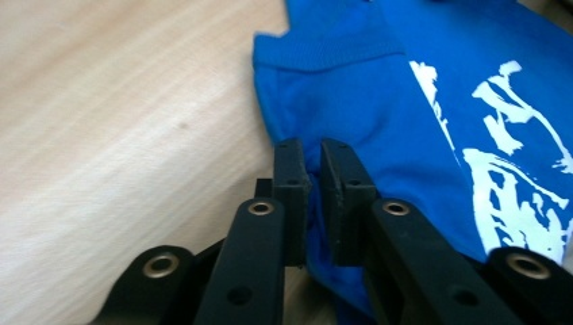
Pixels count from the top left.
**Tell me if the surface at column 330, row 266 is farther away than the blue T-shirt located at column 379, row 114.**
no

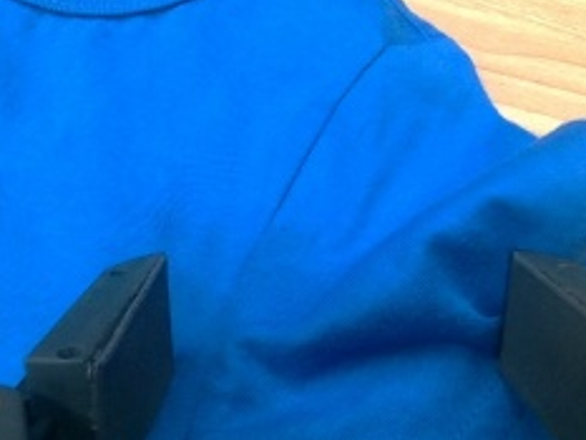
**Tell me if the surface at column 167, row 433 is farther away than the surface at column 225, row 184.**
no

